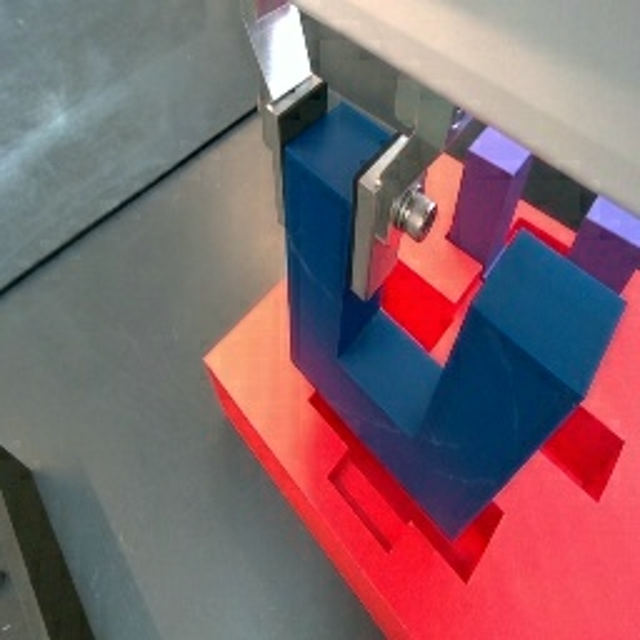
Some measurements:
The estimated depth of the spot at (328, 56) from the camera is 44.7 cm.
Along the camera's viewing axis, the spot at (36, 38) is 36.7 cm out.
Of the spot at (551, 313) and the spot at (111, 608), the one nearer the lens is the spot at (551, 313).
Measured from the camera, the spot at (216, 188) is 40.3 cm away.
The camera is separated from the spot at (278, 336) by 24.7 cm.
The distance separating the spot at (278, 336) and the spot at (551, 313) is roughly 16.9 cm.
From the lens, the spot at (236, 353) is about 24.3 cm away.
